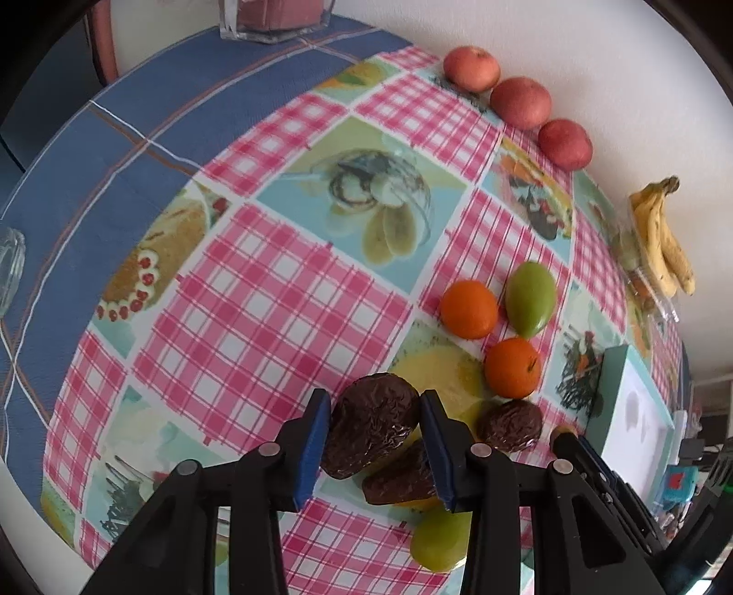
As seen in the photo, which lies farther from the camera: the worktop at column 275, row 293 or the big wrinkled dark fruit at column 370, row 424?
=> The worktop.
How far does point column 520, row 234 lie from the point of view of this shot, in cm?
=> 20.6 centimeters.
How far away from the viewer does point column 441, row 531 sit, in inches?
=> 4.5 inches.
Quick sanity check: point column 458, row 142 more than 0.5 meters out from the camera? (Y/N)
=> N.
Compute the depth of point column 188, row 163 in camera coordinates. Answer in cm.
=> 14.4 centimeters.
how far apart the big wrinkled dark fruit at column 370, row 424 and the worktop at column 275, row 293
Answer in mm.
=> 85 millimeters.
